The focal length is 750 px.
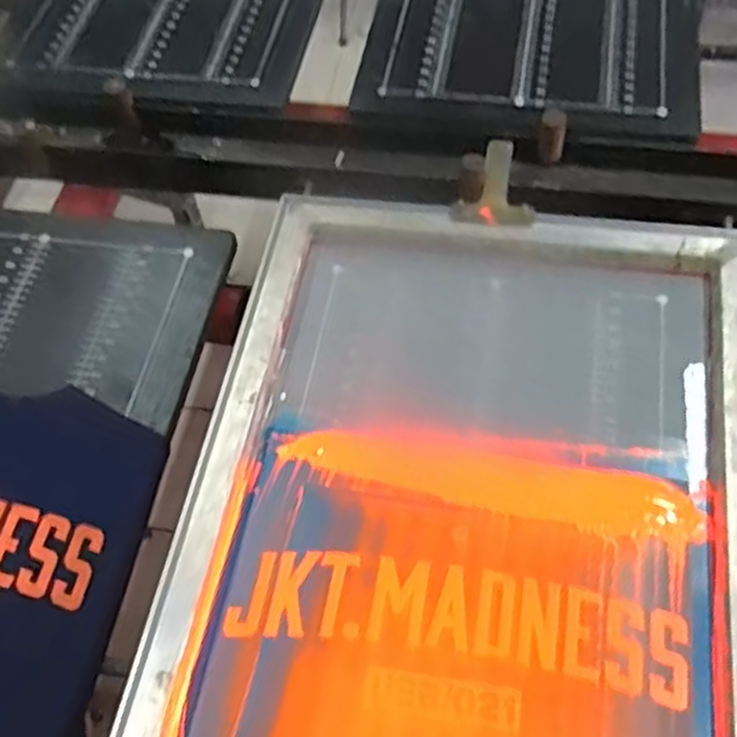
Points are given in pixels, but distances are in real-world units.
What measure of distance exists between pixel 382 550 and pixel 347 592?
1.77 inches

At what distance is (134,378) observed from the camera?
2.354 ft

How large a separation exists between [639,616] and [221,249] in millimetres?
535

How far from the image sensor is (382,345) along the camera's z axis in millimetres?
731

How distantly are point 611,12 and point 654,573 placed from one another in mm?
707

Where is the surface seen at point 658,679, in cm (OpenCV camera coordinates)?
(21.5, 23.0, 52.7)

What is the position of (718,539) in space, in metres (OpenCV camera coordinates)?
(0.278, 0.136, 0.580)

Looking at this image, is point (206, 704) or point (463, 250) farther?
point (463, 250)

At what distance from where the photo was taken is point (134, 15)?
3.402 ft

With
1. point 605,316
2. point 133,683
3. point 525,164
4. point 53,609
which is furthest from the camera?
point 525,164

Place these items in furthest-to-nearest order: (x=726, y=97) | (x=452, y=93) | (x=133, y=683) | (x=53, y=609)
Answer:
1. (x=726, y=97)
2. (x=452, y=93)
3. (x=53, y=609)
4. (x=133, y=683)

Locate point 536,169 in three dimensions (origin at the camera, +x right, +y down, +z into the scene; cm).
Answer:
(17.5, -20.0, 82.0)

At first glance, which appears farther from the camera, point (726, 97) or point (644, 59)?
point (726, 97)

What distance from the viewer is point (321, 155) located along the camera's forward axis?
0.876 metres

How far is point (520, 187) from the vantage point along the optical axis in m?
0.805

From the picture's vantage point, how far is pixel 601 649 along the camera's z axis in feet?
1.781

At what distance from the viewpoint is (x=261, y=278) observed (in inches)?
29.60

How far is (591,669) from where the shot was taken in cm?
53.4

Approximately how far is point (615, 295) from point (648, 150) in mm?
189

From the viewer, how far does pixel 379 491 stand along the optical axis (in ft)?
2.094

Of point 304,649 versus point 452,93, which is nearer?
point 304,649

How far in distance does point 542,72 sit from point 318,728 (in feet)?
2.498

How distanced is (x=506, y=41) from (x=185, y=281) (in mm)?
492
